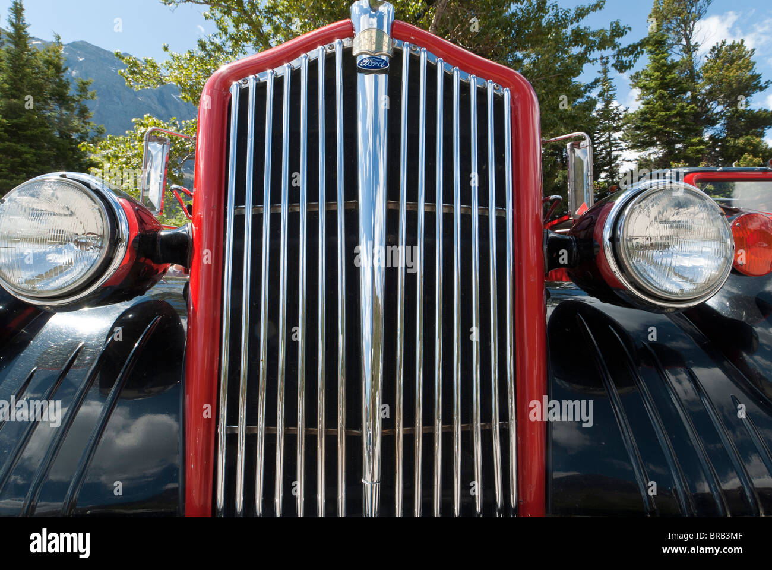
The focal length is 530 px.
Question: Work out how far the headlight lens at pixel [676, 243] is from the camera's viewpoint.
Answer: About 30.4 inches.

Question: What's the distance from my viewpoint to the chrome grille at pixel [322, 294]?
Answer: About 32.2 inches.

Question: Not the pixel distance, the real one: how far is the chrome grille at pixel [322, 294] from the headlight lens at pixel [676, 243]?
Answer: About 20.8 inches.

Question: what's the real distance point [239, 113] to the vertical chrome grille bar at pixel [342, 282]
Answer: About 13.7 inches.

